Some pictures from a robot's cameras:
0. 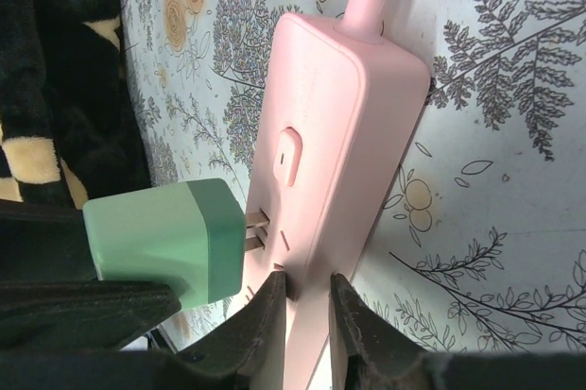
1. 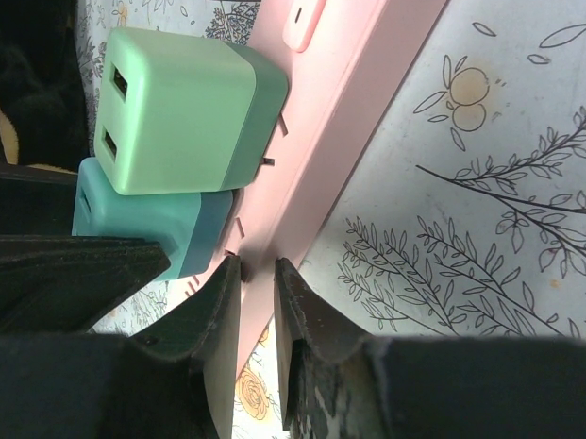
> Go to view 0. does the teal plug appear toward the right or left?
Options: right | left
left
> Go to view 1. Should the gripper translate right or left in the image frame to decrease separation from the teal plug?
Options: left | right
left
